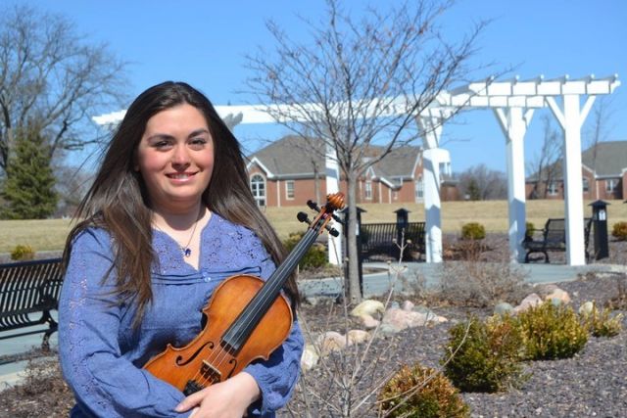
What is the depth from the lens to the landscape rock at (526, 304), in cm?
949.2
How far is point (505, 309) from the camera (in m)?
9.152
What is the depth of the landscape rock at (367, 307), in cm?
947.7
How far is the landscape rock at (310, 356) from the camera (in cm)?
649.2
